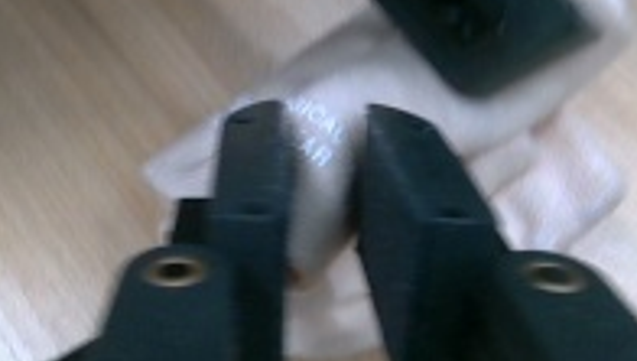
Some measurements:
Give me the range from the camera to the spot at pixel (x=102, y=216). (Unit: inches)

5.7 in

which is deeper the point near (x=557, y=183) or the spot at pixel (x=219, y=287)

the point near (x=557, y=183)

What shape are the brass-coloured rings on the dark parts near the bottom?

They are round, looking like ovals from this angle.

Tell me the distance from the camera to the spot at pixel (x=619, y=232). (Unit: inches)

5.7 in

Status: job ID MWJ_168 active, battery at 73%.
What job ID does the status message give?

The job ID is MWJ_168.

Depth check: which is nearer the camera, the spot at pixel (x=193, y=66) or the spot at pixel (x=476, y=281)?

the spot at pixel (x=476, y=281)

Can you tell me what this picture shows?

A blurry close-up shows dark gripper fingers over pale, crumpled fabric-like material with some light lettering, lying on a wood-grain surface.

